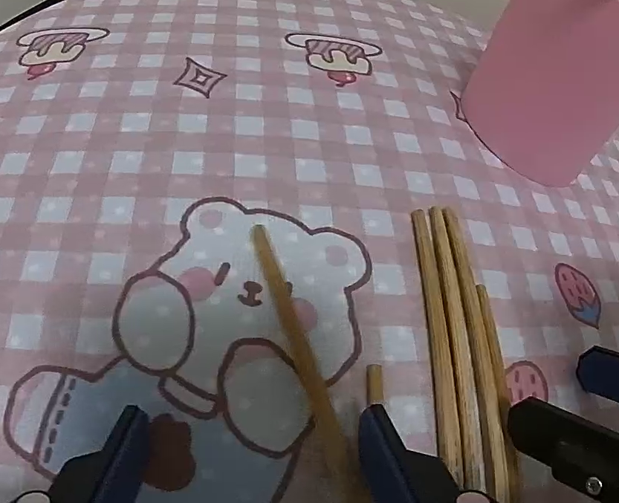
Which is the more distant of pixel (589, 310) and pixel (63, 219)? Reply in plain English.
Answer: Probably pixel (589, 310).
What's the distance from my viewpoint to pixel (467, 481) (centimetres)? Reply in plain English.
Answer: Roughly 12.4 cm from the viewpoint.
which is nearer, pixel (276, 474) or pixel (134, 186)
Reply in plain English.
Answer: Should be pixel (276, 474).
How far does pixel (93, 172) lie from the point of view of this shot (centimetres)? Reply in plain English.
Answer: The camera is 15.9 cm from pixel (93, 172).
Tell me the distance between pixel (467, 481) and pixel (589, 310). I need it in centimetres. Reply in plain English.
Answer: 10.4 cm
